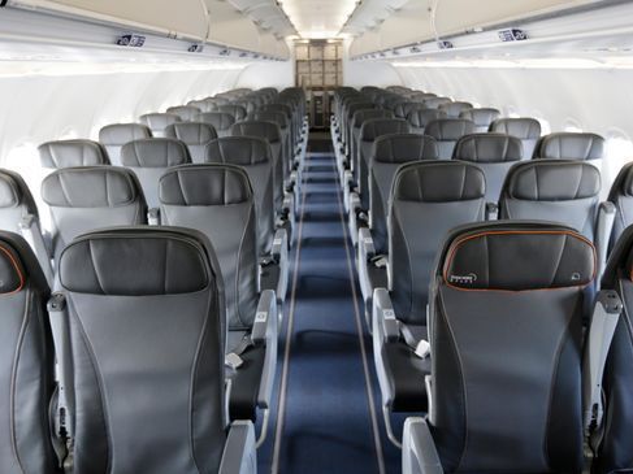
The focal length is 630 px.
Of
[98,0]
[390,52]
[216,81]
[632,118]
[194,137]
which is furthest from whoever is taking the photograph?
[216,81]

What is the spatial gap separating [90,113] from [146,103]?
3.48 m

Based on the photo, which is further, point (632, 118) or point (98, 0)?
point (632, 118)

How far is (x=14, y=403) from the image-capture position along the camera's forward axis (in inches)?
89.9

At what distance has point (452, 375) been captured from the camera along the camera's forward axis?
235 cm

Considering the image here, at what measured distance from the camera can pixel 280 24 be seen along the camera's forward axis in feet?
44.9

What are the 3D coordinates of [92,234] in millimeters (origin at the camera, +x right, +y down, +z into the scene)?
(-793, -9, 2233)

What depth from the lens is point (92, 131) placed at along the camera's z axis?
32.1 ft

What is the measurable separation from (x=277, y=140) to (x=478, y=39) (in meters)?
3.07

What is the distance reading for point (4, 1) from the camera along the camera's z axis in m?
2.49

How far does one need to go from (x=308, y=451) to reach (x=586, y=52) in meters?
3.66

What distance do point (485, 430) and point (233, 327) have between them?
83.4 inches

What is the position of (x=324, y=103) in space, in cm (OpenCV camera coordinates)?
(30, -515, 2403)

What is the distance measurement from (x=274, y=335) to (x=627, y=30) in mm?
2569

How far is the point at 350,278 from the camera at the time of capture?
22.2 feet

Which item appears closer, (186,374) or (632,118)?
(186,374)

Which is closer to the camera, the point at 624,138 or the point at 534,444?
the point at 534,444

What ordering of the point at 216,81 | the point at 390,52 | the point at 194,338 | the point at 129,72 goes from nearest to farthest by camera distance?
the point at 194,338, the point at 129,72, the point at 390,52, the point at 216,81

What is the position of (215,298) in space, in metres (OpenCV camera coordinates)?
(-0.37, 0.23, 2.31)

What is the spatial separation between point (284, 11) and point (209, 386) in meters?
10.9

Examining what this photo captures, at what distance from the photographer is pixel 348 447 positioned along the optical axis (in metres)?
3.78

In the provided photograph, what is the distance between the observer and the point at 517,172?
152 inches

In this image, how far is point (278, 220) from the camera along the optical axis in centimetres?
639
